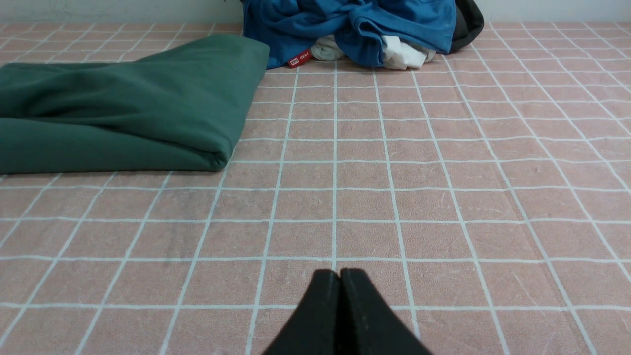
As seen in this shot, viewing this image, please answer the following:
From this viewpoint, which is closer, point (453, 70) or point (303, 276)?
point (303, 276)

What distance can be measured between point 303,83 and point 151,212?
10.35 inches

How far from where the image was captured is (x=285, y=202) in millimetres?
357

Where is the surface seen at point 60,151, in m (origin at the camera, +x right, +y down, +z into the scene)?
(-0.222, -0.029, 0.378)

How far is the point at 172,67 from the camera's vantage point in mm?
438

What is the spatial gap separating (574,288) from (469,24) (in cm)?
40.6

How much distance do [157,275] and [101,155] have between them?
0.140 m

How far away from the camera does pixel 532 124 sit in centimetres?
45.1

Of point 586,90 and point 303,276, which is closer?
point 303,276

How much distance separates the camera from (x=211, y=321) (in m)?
0.269

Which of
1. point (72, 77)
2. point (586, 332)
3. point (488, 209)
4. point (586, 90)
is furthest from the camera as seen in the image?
point (586, 90)

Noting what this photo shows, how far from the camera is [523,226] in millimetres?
333

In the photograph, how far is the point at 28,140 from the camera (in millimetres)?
376

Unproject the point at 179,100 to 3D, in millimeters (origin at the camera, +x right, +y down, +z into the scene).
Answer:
(-128, -75, 395)

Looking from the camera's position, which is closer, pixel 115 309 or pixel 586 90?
pixel 115 309

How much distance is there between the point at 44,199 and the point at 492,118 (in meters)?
0.417

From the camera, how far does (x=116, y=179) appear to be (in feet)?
1.249

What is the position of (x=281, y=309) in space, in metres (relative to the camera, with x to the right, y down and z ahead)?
(-0.027, 0.077, 0.276)

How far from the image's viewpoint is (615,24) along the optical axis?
680mm

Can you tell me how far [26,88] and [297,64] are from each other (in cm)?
29.7

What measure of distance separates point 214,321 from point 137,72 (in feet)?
0.891

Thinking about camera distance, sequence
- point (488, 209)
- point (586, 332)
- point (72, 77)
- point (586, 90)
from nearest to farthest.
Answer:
1. point (586, 332)
2. point (488, 209)
3. point (72, 77)
4. point (586, 90)

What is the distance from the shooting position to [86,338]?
26.0cm
